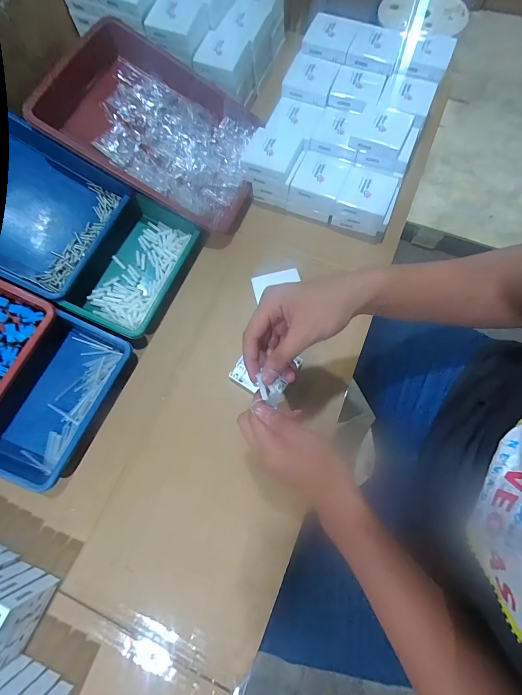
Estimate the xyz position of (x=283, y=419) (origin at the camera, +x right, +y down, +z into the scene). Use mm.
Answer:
(23, 74, 317)

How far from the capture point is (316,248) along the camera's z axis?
1.864 feet

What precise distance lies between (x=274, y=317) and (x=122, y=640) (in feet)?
1.52

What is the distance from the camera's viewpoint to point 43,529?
43.7 centimetres

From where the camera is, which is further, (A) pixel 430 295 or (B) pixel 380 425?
(B) pixel 380 425

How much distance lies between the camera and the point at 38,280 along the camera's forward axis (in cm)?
48.9

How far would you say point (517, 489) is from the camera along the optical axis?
0.853 feet

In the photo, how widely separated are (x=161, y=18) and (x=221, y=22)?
106 millimetres

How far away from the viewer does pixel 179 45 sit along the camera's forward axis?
546 millimetres

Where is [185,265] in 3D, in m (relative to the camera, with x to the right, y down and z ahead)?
(-0.134, -0.145, 0.545)

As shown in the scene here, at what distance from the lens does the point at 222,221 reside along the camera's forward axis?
58.9 centimetres

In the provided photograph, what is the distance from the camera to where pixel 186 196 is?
55.9 cm

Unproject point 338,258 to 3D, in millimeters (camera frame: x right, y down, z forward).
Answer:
(141, -161, 556)

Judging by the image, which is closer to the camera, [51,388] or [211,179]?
[51,388]

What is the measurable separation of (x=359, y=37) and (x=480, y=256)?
0.48 metres

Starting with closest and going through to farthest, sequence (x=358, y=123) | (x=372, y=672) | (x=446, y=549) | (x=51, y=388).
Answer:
(x=446, y=549) → (x=372, y=672) → (x=51, y=388) → (x=358, y=123)

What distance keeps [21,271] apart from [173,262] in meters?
0.23

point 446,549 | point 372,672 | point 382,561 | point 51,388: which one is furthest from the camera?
point 51,388

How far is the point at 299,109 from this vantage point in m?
0.56

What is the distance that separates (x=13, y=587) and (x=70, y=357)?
0.982 feet

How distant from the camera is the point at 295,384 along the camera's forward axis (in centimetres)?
48.1

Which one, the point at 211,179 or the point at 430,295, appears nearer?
the point at 430,295

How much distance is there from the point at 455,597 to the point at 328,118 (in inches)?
27.94
